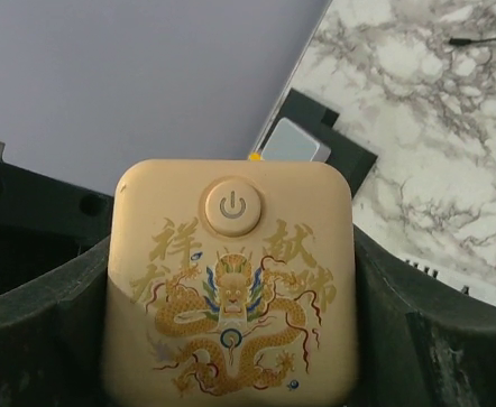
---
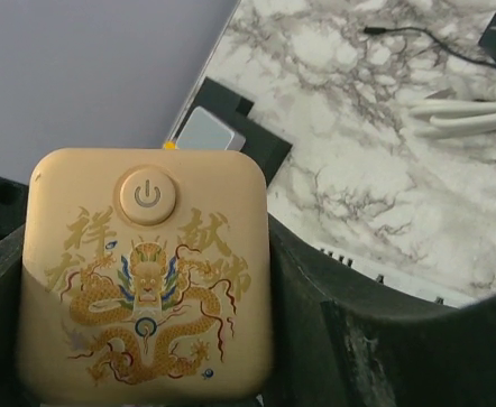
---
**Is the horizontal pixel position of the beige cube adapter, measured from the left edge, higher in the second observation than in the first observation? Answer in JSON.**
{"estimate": "no"}

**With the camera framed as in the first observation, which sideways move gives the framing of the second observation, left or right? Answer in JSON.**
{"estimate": "right"}

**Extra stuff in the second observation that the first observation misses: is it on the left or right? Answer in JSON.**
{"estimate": "right"}

